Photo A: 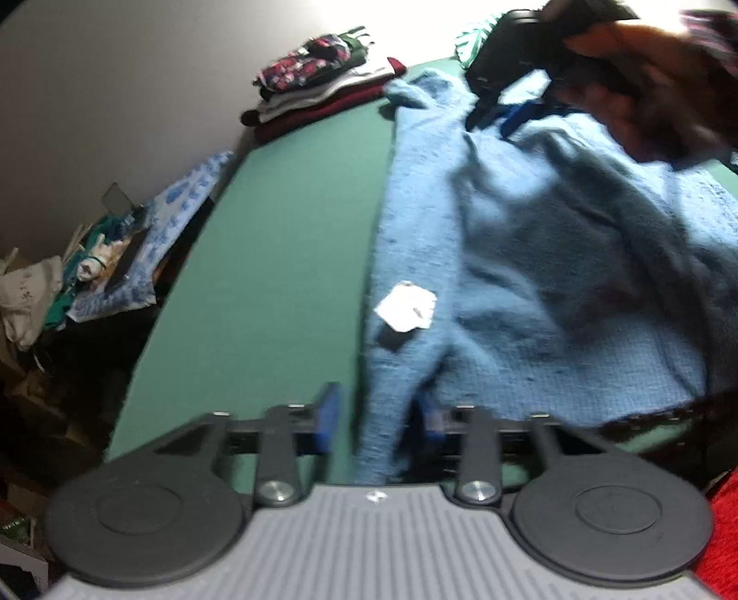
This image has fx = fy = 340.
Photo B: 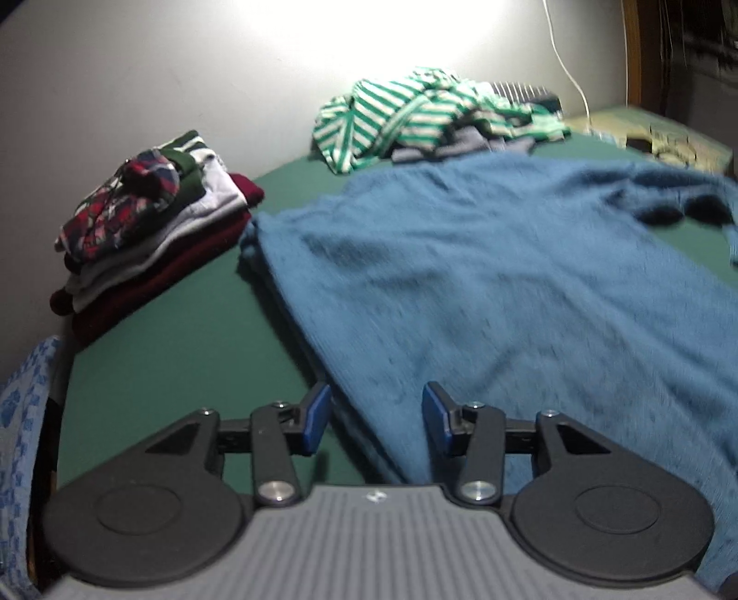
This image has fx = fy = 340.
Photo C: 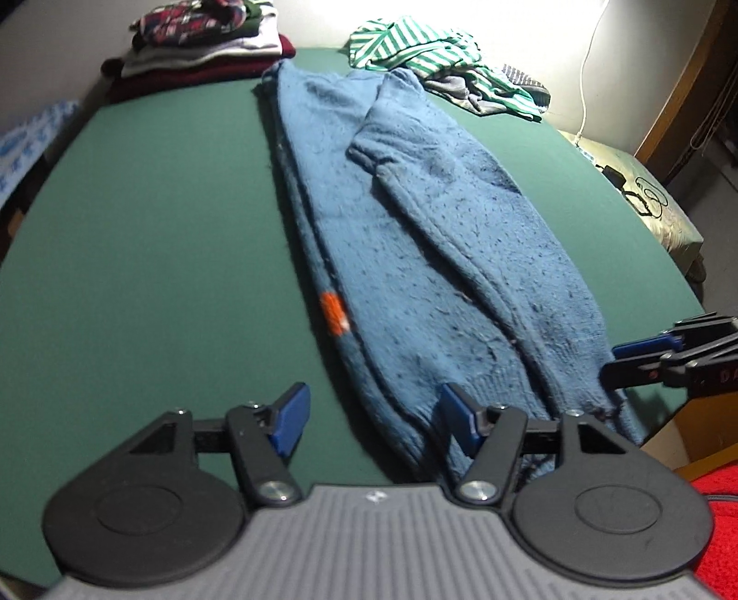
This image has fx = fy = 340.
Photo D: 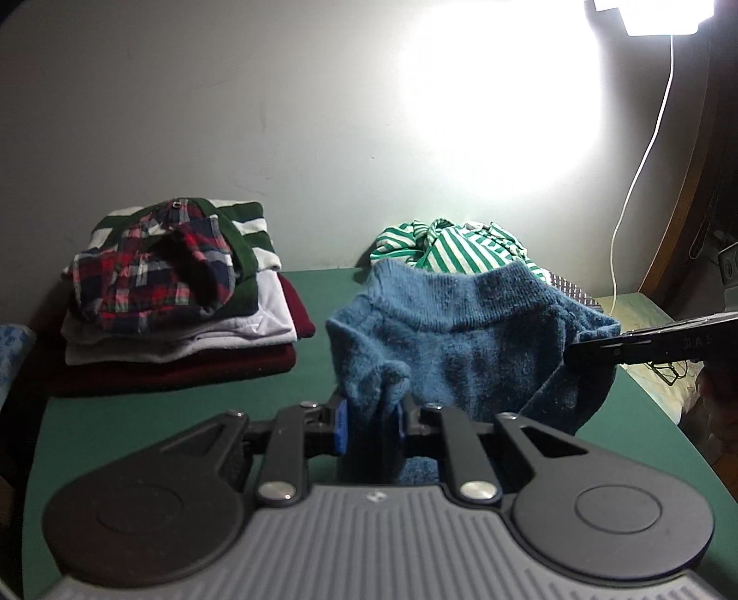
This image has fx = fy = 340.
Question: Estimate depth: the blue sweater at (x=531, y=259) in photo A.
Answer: 208 millimetres

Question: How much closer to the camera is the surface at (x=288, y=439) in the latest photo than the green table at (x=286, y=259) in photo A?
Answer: 221 millimetres

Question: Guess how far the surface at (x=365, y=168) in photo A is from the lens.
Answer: 357 millimetres

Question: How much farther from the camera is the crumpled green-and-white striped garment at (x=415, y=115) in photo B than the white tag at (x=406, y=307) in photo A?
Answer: 214 millimetres

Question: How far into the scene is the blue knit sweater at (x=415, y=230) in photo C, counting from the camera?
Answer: 231 millimetres

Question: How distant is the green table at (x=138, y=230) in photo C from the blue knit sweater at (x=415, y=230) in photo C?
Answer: 208 millimetres

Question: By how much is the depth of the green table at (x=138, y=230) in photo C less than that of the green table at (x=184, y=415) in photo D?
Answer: 64 millimetres

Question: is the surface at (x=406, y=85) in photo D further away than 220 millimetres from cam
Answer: yes

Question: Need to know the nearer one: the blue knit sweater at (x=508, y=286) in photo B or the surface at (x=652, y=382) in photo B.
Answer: the surface at (x=652, y=382) in photo B

